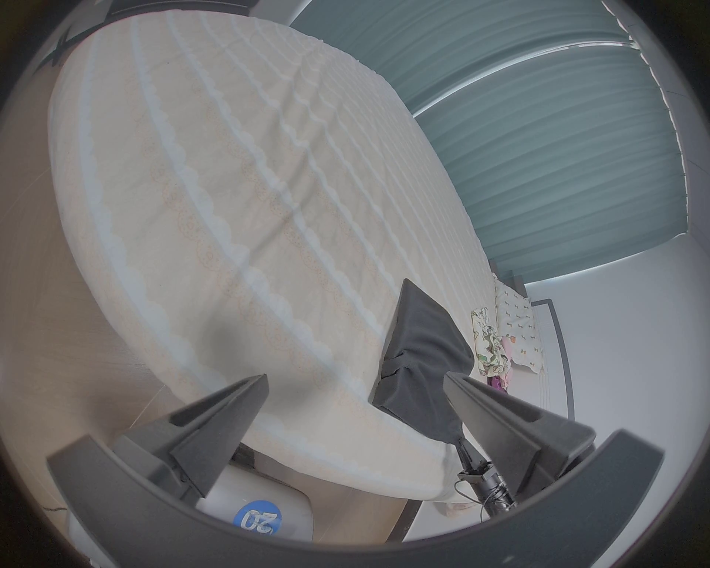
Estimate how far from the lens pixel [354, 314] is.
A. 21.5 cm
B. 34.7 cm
A

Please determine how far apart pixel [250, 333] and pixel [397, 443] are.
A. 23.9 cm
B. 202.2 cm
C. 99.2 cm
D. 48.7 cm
A

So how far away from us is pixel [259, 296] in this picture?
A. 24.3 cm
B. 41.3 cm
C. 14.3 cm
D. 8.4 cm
C

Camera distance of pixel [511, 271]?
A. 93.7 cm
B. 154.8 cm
B

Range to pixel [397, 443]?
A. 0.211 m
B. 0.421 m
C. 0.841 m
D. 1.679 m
A

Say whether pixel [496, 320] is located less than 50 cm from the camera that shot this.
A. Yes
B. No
B

